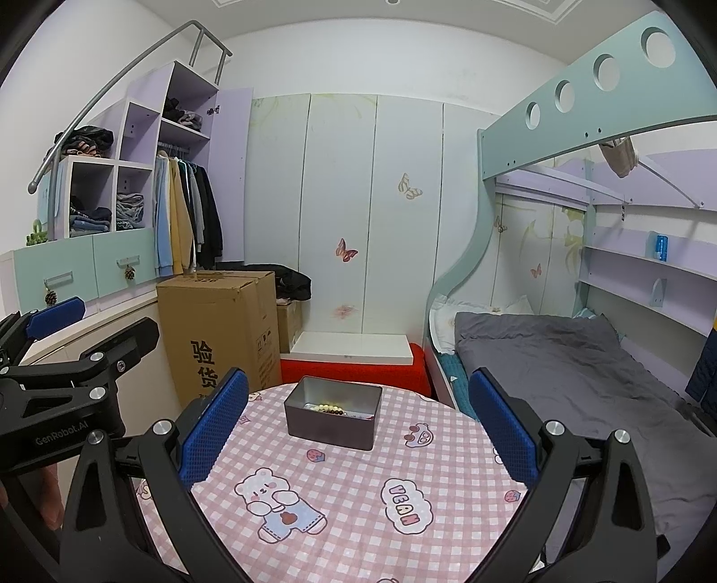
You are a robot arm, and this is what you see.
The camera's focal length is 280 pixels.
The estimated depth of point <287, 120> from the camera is 5 feet.
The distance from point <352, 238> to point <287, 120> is 3 feet.
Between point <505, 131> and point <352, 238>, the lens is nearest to point <505, 131>.
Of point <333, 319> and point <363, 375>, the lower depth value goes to point <363, 375>.
